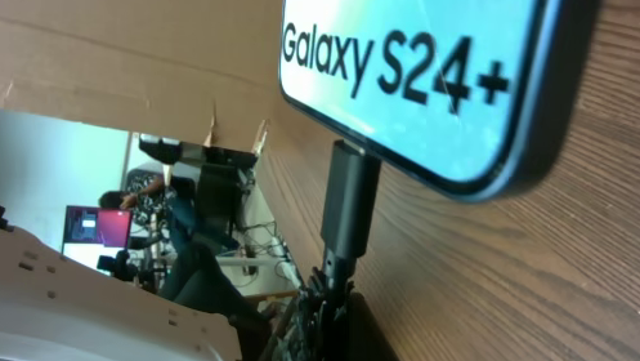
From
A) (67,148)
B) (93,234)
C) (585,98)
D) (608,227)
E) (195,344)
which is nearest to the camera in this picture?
(608,227)

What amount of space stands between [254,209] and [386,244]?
3100 mm

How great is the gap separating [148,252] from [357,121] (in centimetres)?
328.5

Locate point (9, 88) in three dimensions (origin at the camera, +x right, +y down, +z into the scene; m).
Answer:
(-0.517, -0.154, 0.710)

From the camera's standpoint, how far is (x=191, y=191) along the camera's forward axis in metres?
3.680

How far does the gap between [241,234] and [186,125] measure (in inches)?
113.45

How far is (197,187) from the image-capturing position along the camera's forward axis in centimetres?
360.8

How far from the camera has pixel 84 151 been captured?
3651mm

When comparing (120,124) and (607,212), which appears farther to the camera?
(120,124)

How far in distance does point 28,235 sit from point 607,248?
36.0 cm

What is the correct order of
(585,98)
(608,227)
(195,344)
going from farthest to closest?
(195,344)
(585,98)
(608,227)

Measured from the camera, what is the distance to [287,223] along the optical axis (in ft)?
2.328

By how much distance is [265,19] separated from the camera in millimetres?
797

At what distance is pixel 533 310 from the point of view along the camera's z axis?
0.916 ft

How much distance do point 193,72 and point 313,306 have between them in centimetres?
78.3

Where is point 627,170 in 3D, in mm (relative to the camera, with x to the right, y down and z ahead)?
(180, -6, 234)

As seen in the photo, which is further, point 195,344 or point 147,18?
point 147,18

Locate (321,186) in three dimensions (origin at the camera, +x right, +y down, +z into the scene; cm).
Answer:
(0.3, 0.8, 60.7)

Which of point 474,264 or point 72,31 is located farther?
point 72,31

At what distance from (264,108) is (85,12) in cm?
35.2

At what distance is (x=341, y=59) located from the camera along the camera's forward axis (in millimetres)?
73

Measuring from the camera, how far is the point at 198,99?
81.8 cm

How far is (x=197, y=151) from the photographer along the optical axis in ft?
12.149
